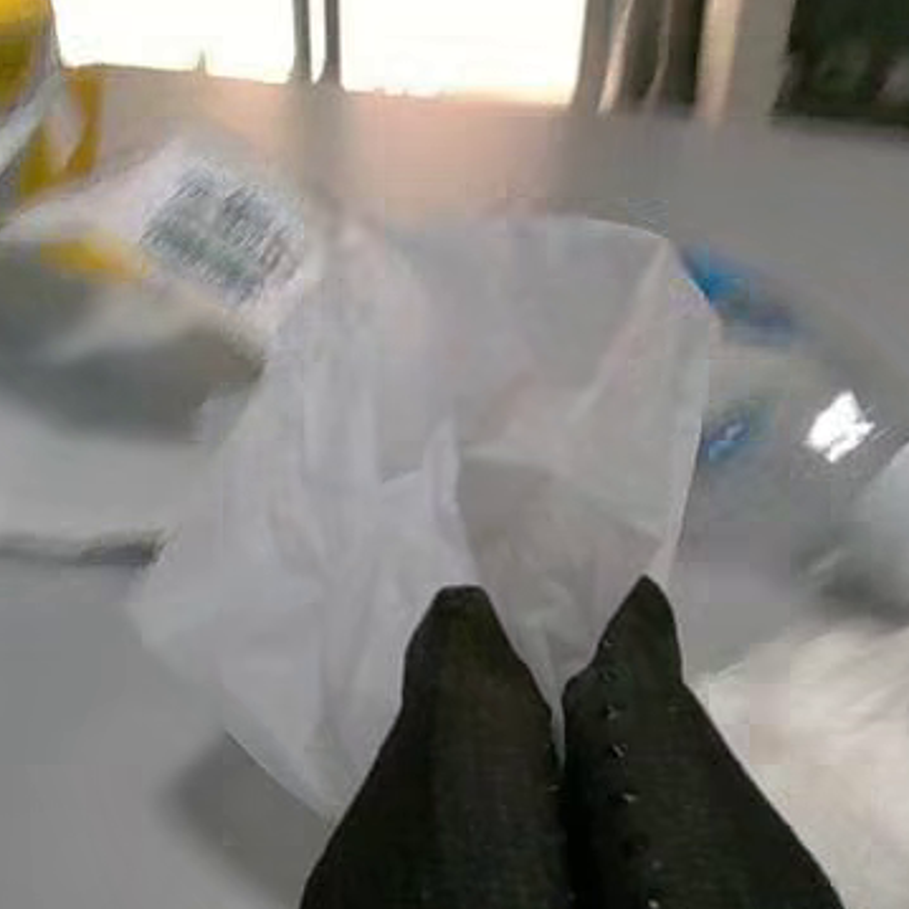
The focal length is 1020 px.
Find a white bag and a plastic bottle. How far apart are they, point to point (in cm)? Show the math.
White bag: pixel (474, 411), depth ≈ 12.7 cm
Plastic bottle: pixel (879, 510), depth ≈ 20.2 cm
Gap across the image ≈ 8.2 cm
Depth gap = 20.2 - 12.7 = 7.5 cm
Straight-line distance = sqrt(gap across the image^2 + depth gap^2) = sqrt(8.2^2 + 7.5^2) = 11.1 cm
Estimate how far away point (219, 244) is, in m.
0.224
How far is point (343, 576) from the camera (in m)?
0.123
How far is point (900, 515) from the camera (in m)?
0.199
